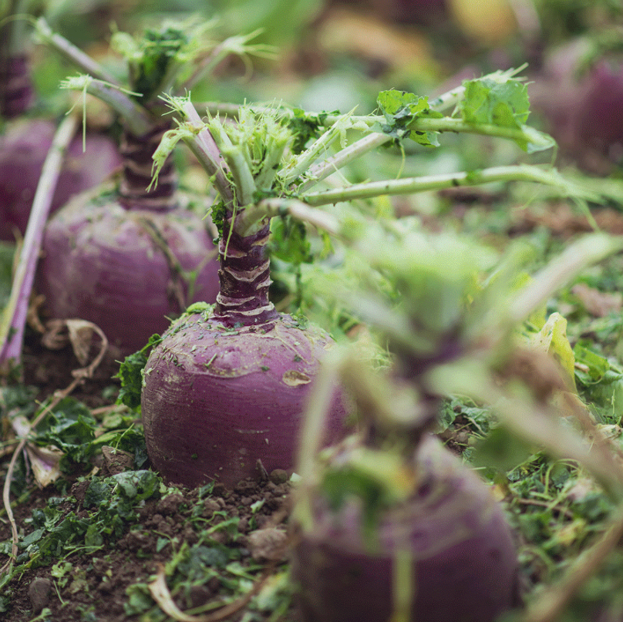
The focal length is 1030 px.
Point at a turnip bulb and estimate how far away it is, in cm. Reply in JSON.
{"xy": [132, 217], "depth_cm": 77.5}
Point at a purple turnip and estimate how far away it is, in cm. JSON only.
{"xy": [243, 334], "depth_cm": 61.0}
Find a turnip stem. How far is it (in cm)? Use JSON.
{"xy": [444, 183], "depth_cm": 53.7}
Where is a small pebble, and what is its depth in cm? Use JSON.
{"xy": [267, 544], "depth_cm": 54.9}
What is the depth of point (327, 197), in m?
0.566
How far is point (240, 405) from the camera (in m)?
0.592
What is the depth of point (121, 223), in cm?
77.2
